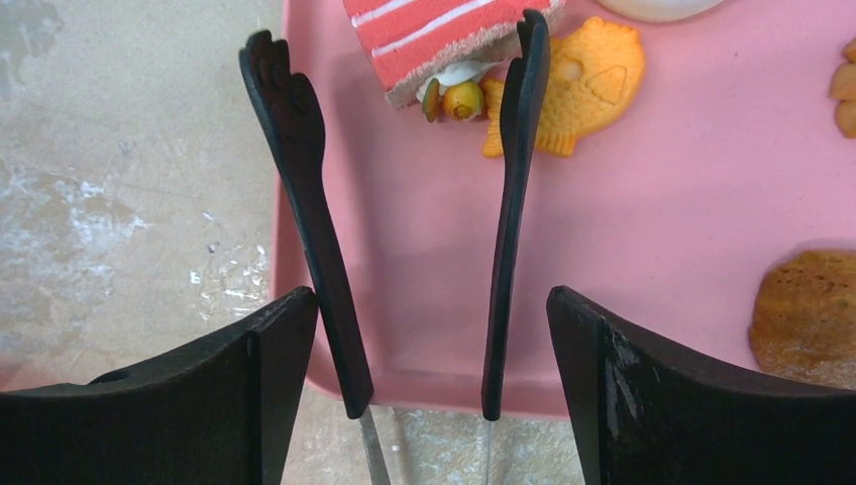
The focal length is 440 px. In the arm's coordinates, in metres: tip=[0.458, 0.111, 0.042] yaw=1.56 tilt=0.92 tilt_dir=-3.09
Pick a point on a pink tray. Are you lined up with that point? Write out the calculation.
Pink tray: pixel (690, 194)
Going straight down, the gripper lands at: (436, 290)
Gap right in the picture ≈ 0.096 m
Gap up in the picture ≈ 0.036 m
Picture right, in the arm's axes = (cos(yaw), sin(yaw)) = (cos(1.56), sin(1.56)) = (0.011, 1.000)
Picture up, in the arm's axes = (-sin(yaw), cos(yaw)) = (-1.000, 0.011)
Move = gap right * picture right + gap up * picture up = 0.096 * (0.011, 1.000) + 0.036 * (-1.000, 0.011) = (-0.035, 0.096) m
Goal = tip + move = (0.458, 0.111) + (-0.035, 0.096) = (0.423, 0.207) m
Length of the move = sqrt((-0.035)^2 + 0.096^2) = 0.102 m
Lined up (within 0.02 m)? 0.102 >= 0.02, so no
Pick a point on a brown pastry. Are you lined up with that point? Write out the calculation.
Brown pastry: pixel (804, 317)
Going straight down, the gripper lands at: (436, 290)
Gap right in the picture ≈ 0.127 m
Gap up in the picture ≈ -0.009 m
Picture right, in the arm's axes = (cos(yaw), sin(yaw)) = (cos(1.56), sin(1.56)) = (0.011, 1.000)
Picture up, in the arm's axes = (-sin(yaw), cos(yaw)) = (-1.000, 0.011)
Move = gap right * picture right + gap up * picture up = 0.127 * (0.011, 1.000) + (-0.009) * (-1.000, 0.011) = (0.010, 0.127) m
Goal = tip + move = (0.458, 0.111) + (0.010, 0.127) = (0.468, 0.238) m
Length of the move = sqrt(0.010^2 + 0.127^2) = 0.127 m
Lined up (within 0.02 m)? 0.127 >= 0.02, so no
